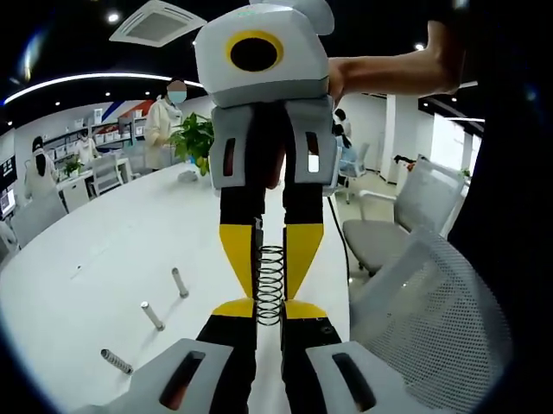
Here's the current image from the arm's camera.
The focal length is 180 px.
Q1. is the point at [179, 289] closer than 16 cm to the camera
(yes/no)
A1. no

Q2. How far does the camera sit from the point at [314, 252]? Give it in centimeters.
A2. 9.7

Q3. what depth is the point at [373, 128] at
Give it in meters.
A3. 4.316

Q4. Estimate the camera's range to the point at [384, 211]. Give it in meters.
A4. 2.451

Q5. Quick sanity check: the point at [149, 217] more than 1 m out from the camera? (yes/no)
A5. no

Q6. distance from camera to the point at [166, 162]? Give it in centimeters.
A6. 129.9

